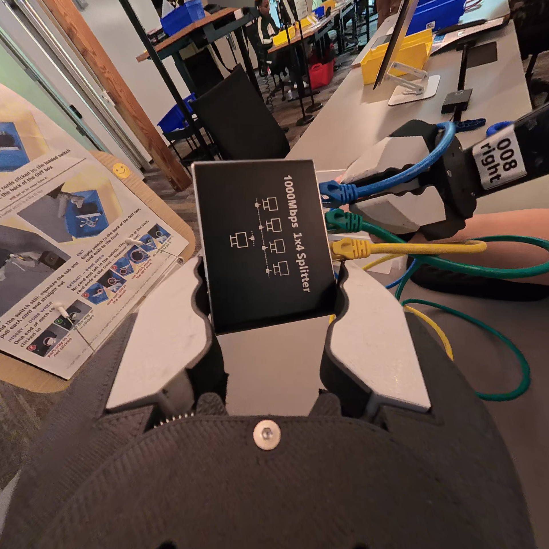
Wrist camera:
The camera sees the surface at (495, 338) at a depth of 31.6 cm.
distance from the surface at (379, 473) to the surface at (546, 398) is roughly 38.0 cm
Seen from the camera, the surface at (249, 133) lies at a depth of 103.8 cm.
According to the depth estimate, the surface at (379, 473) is 4.4 cm from the camera.
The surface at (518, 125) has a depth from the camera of 16.7 cm.
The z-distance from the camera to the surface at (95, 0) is 346.1 cm.
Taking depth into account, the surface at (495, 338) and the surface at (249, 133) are 110.3 cm apart.
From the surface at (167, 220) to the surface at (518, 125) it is 47.5 cm.
